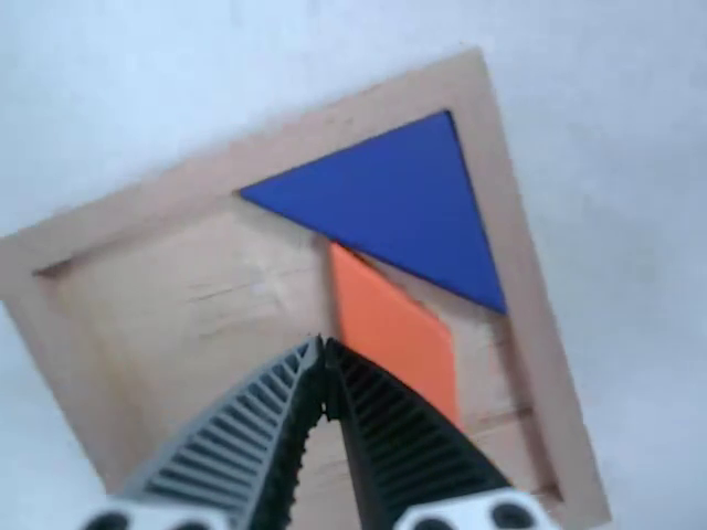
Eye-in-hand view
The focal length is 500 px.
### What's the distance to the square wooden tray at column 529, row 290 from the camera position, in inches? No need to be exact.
5 inches.

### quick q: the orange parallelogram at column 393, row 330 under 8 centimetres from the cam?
No.

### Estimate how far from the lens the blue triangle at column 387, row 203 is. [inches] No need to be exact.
4 inches.

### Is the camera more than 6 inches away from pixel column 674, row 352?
No.

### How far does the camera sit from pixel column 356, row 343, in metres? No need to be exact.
0.12 metres.

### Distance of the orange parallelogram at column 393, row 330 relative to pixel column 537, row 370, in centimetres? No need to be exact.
4 centimetres.

